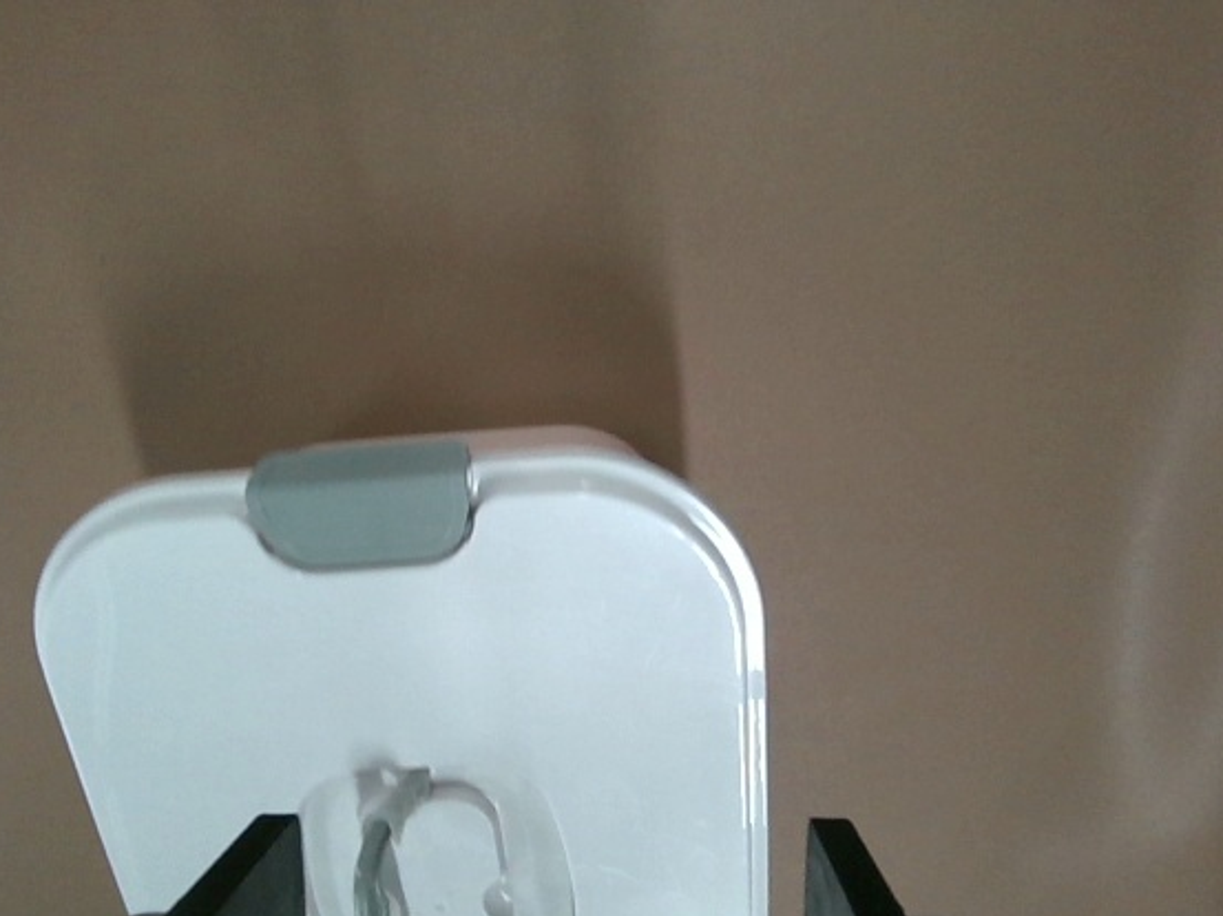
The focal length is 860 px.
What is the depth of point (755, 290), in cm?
37.8
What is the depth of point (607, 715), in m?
0.28
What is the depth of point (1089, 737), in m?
0.47
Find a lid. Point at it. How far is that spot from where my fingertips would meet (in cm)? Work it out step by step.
Where the fingertips would meet: at (554, 864), depth ≈ 16.4 cm
Lid: at (560, 662), depth ≈ 27.0 cm
Forward = object depth − fingertip depth = 27.0 − 16.4 = 10.6 cm
Right of the fingertips ≈ -0.5 cm
Down from the fingertips ≈ -2.4 cm
Total distance = √(forward² + right² + down²) = √(10.6² + (-0.5)² + (-2.4)²) = 10.9 cm
